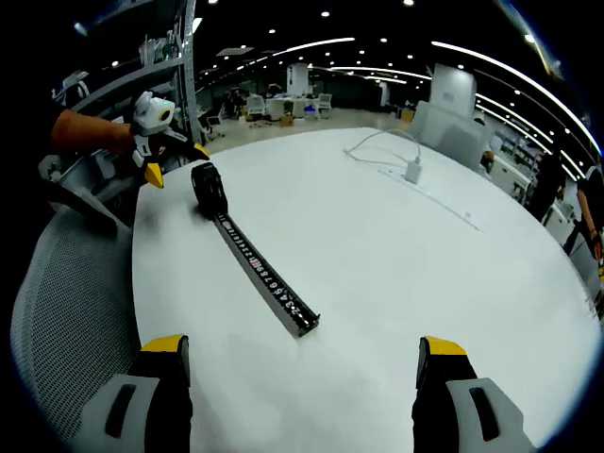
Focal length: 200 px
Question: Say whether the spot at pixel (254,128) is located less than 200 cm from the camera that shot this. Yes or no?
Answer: No.

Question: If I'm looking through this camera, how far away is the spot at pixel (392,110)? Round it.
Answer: Approx. 415 cm.

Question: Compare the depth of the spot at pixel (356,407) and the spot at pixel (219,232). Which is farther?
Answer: The spot at pixel (219,232).

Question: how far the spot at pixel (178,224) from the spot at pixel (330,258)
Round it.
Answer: Approx. 27 cm.

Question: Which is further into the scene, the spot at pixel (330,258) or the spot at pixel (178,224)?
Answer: The spot at pixel (178,224).

